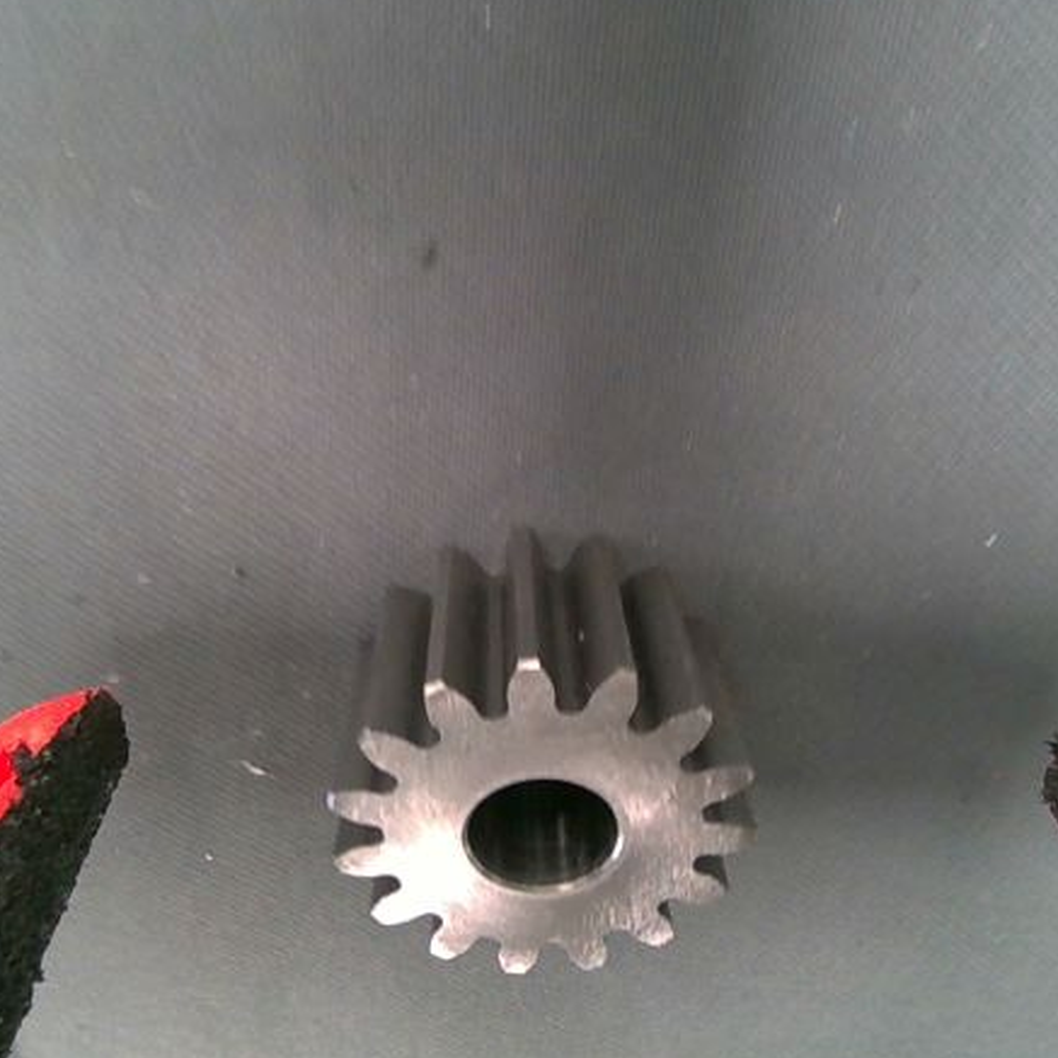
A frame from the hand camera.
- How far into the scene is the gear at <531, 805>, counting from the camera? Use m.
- 0.097 meters
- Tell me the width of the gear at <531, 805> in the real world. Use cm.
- 3.8 centimeters
